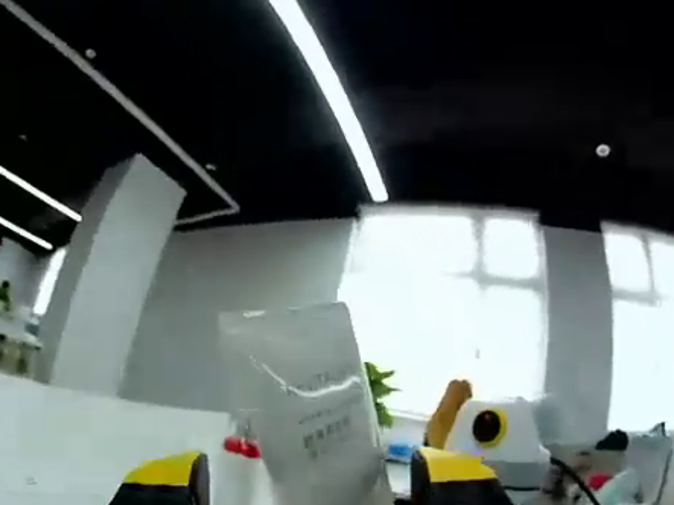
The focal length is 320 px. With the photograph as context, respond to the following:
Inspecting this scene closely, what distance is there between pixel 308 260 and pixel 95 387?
219.7 cm

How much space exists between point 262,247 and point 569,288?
289.3 cm

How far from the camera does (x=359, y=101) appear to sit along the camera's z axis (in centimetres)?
213.1

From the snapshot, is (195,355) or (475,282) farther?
(195,355)

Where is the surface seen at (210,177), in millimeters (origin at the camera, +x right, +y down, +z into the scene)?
(-1182, -759, 2881)

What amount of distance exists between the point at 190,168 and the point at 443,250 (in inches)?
93.24

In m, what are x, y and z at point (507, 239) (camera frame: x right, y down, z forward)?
(1.463, -0.163, 2.501)

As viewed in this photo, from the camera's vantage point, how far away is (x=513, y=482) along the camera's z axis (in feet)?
0.459

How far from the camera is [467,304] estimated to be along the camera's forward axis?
2.367 metres

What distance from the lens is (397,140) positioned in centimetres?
240.6

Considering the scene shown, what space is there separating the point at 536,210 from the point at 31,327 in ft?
19.359

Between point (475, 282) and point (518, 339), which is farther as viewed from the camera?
point (475, 282)

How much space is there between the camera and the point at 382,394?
3.120ft

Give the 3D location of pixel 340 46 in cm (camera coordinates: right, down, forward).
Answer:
(5.6, -131.0, 173.3)

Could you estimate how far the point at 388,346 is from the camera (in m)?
2.410

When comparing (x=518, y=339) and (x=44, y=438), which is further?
(x=518, y=339)

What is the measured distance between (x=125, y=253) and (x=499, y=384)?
3.182m

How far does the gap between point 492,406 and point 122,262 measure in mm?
2851

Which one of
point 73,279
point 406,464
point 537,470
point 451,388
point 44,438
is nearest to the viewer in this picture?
point 537,470

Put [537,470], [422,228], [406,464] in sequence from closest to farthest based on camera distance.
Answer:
[537,470] < [406,464] < [422,228]

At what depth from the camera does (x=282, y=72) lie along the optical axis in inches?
76.52

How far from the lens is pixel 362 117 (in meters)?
2.257

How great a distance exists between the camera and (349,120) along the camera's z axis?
1949mm
